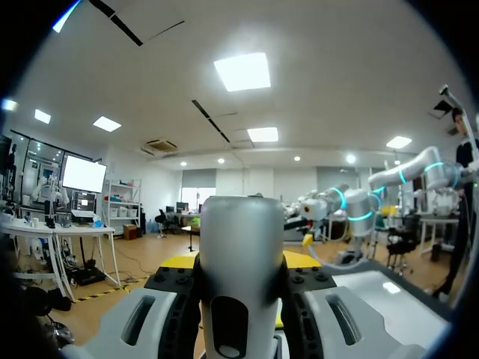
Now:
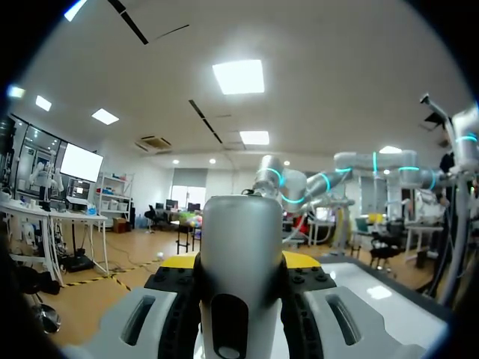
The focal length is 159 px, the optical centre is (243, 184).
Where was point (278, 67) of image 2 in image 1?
[284, 60]
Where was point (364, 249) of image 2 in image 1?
[380, 244]
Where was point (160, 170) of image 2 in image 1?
[168, 173]
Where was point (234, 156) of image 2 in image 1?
[243, 155]
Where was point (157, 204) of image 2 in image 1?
[167, 207]
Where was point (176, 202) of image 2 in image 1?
[186, 204]
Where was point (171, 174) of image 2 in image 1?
[179, 176]
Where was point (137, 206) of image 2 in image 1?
[147, 211]
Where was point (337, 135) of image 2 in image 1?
[348, 128]
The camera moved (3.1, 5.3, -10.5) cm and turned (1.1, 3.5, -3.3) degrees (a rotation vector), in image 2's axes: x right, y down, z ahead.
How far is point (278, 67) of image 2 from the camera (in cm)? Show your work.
Match in image 1: (284, 60)
Lens distortion: too large to triangulate
Depth by eye ≈ 151.9 cm
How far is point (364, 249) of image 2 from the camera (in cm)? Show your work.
Match in image 1: (380, 244)
Lens distortion: too large to triangulate
Depth by eye ≈ 276.6 cm
